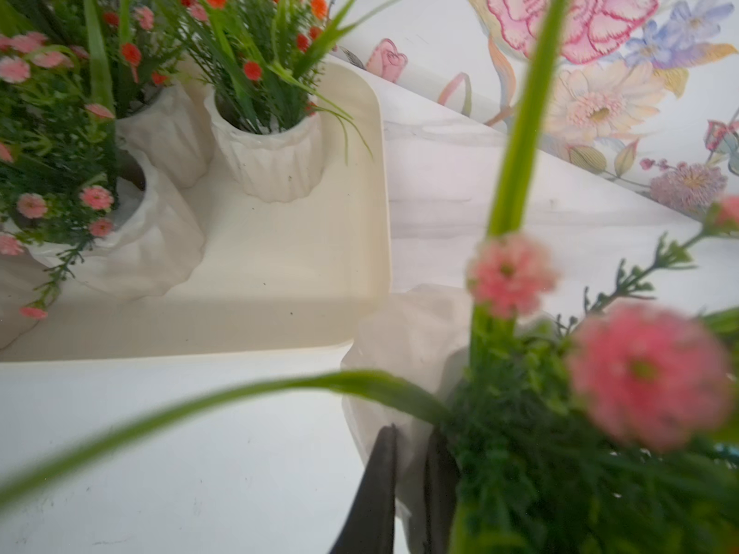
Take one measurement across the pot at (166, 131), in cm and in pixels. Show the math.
Actual size: about 7.2 cm
Edge pixels: (147, 106), (197, 180)
Size in the image = sqrt((197 - 147)^2 + (180 - 106)^2) = 89 px
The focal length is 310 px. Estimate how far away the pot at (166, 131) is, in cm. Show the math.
Depth = focal length * actual size / size in the image = 310 * 7.2 / 89 = 25.1 cm
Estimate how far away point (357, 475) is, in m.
0.251
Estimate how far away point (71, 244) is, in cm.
18.4
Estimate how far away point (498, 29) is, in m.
0.345
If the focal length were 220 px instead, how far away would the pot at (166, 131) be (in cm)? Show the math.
Depth = focal length * actual size / size in the image = 220 * 7.2 / 89 = 17.8 cm
